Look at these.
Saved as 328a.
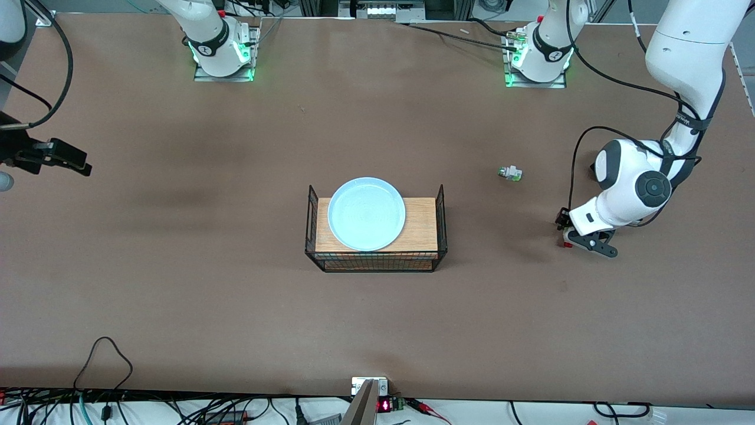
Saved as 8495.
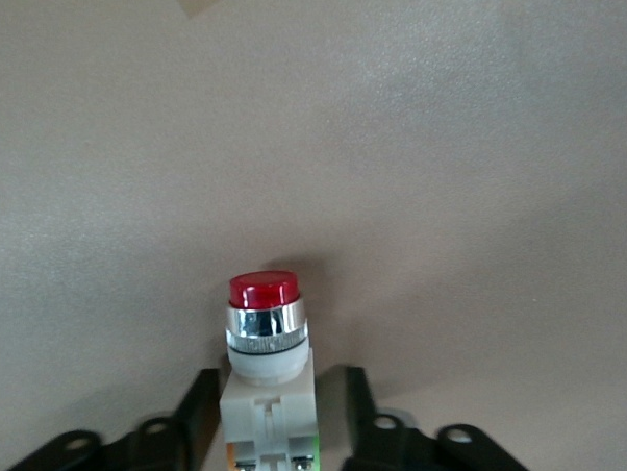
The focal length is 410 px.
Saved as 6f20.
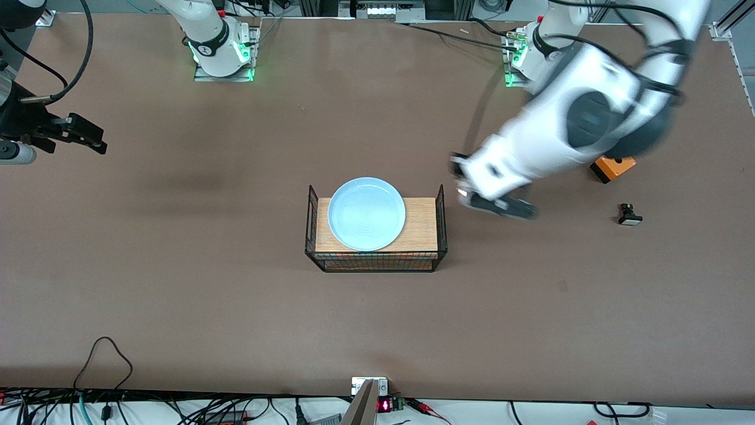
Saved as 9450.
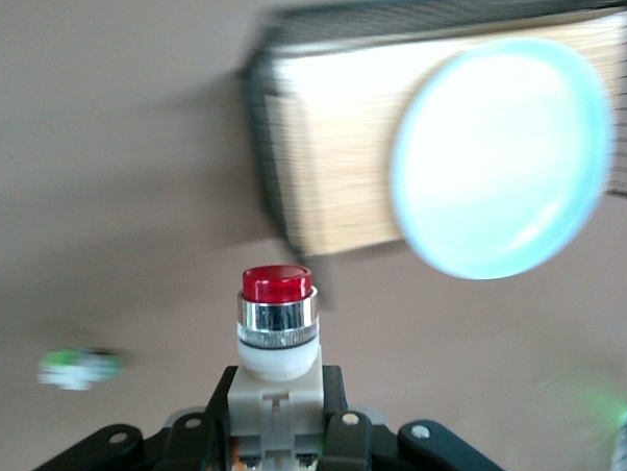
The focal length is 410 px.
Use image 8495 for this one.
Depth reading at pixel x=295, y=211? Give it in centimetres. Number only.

14.8

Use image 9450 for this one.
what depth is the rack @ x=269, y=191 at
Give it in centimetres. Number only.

45.7

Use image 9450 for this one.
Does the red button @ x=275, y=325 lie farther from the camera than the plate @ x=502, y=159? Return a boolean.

False

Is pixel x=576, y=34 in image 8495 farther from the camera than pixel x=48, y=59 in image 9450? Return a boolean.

False

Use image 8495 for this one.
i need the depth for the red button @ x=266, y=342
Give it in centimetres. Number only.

13.3

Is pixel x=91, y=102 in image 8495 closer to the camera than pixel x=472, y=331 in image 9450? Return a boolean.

True

